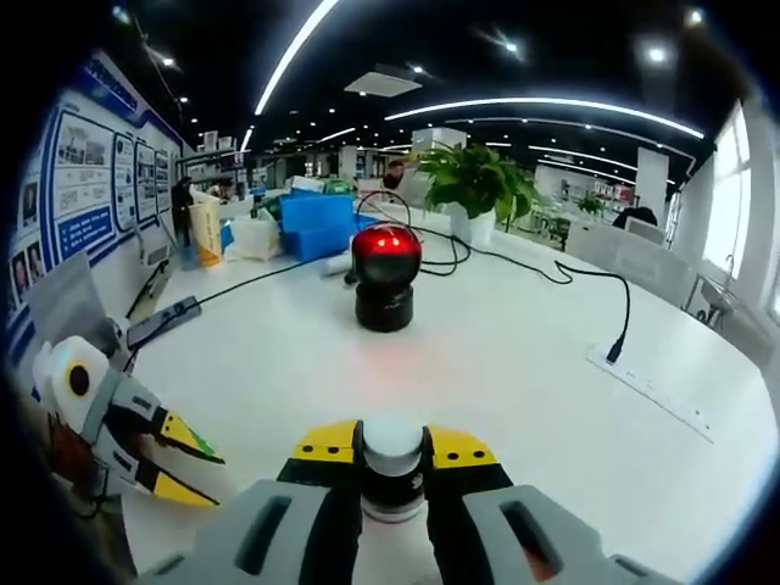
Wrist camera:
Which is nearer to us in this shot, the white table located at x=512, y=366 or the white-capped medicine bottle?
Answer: white-capped medicine bottle
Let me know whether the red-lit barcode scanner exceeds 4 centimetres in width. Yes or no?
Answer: yes
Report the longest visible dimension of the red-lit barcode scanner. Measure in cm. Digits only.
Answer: 13.9
